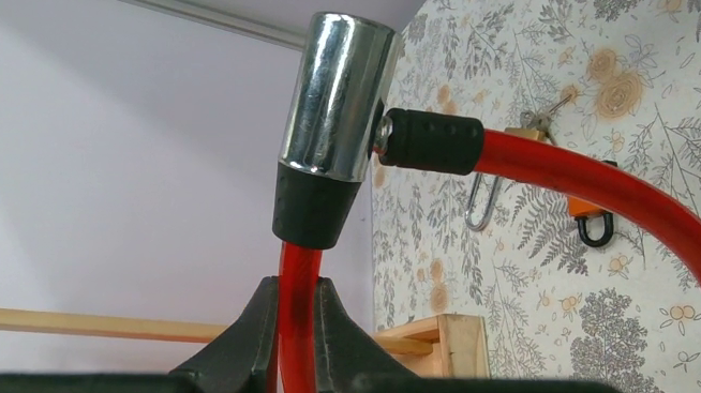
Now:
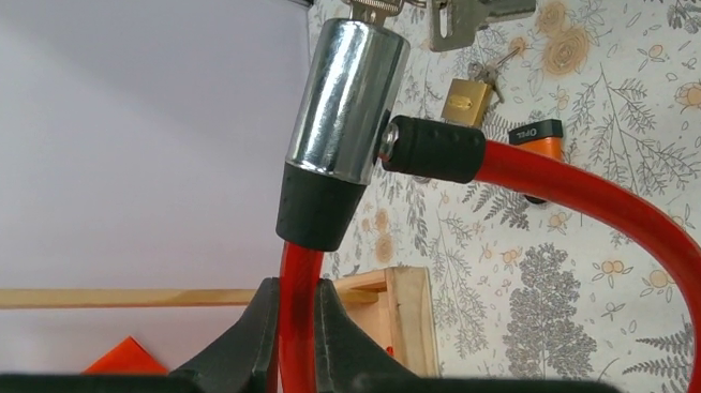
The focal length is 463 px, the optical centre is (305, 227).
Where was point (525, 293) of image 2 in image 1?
[587, 343]
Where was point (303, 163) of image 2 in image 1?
moved
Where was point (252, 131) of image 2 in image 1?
hidden
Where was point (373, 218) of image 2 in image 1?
[428, 268]
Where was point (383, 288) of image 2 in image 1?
[437, 338]
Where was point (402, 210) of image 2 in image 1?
[457, 259]
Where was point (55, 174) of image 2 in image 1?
[130, 218]
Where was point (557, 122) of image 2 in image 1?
[612, 164]
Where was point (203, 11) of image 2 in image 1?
[271, 76]
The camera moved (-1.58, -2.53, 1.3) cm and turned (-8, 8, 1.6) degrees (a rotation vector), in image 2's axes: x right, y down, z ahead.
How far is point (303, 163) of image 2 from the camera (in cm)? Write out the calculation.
In image 1: it moved, so can't triangulate
Estimated depth: about 12.0 cm
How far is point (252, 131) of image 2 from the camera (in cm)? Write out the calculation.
In image 1: hidden, so can't triangulate
Estimated depth: about 81.5 cm
